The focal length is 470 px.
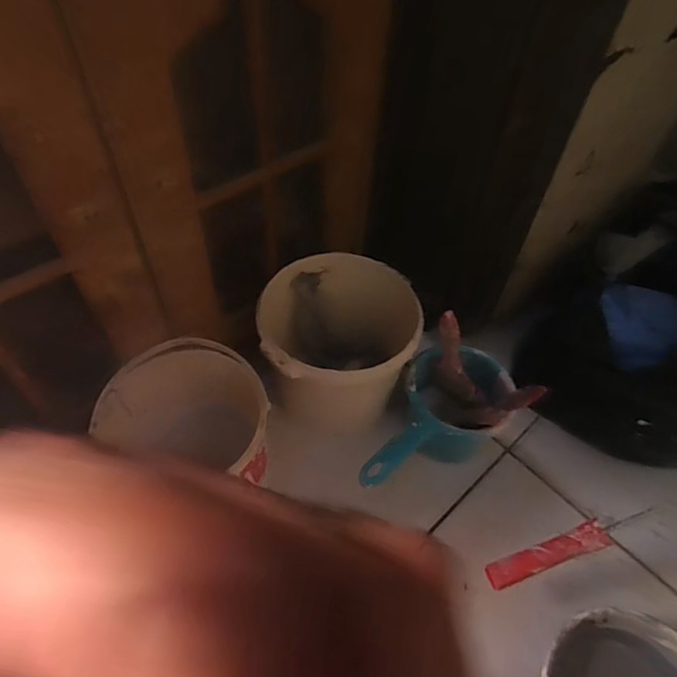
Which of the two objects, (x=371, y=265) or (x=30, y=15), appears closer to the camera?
(x=30, y=15)

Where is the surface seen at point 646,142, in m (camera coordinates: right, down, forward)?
(0.482, -0.306, 0.738)

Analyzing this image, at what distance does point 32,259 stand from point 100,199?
81 millimetres

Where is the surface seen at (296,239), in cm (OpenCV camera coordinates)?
(-5.8, -13.6, 65.3)

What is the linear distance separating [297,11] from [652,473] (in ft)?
2.454

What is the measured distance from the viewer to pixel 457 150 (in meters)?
0.680

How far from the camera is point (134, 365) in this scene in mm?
547

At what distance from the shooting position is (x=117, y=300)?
49.2 cm

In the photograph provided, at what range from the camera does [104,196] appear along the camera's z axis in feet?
1.382

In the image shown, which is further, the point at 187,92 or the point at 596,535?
the point at 596,535

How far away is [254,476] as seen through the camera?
541 millimetres

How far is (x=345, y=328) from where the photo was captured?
2.358ft

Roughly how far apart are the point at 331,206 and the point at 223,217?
0.484 ft

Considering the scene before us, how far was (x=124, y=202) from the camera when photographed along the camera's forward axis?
437 mm

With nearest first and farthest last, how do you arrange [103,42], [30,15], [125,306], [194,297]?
1. [30,15]
2. [103,42]
3. [125,306]
4. [194,297]

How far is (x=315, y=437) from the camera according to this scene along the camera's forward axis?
0.734m

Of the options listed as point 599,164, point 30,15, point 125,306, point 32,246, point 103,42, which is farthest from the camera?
point 599,164

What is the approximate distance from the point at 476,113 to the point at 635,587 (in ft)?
2.143

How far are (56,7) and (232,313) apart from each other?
1.314 ft

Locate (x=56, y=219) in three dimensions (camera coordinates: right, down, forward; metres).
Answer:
(-0.244, -0.103, 0.408)

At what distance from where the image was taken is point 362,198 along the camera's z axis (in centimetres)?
67.7

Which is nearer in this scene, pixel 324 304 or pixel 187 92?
pixel 187 92

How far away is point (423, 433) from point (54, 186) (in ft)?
1.534
